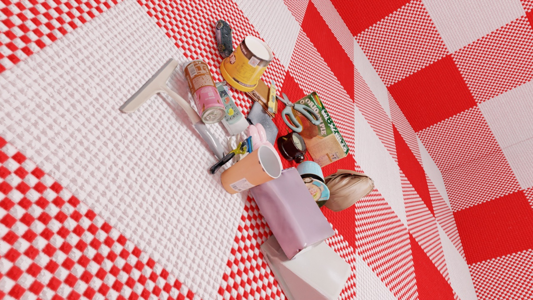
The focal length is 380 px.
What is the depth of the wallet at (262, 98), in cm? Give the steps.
Edge pixels: (247, 92), (273, 117)
True span across the line of sight ≈ 11.2 cm
Span in the image = sqrt((273 - 247)^2 + (117 - 92)^2) = 36 px
Distance = focal length * true span / span in the image = 380 * 11.2 / 36 = 118.2 cm
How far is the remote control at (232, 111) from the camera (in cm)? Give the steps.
Edge pixels: (215, 84), (244, 130)
True span across the line of sight ≈ 13.6 cm
Span in the image = sqrt((244 - 215)^2 + (130 - 84)^2) = 54 px
Distance = focal length * true span / span in the image = 380 * 13.6 / 54 = 95.7 cm
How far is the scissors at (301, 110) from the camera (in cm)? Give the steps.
Edge pixels: (275, 95), (321, 121)
True span across the line of sight ≈ 16.5 cm
Span in the image = sqrt((321 - 275)^2 + (121 - 95)^2) = 53 px
Distance = focal length * true span / span in the image = 380 * 16.5 / 53 = 118.3 cm
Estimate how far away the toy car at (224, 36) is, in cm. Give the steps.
Edge pixels: (222, 20), (224, 58)
True span across the line of sight ≈ 11.2 cm
Span in the image = sqrt((224 - 222)^2 + (58 - 20)^2) = 38 px
Distance = focal length * true span / span in the image = 380 * 11.2 / 38 = 112.0 cm
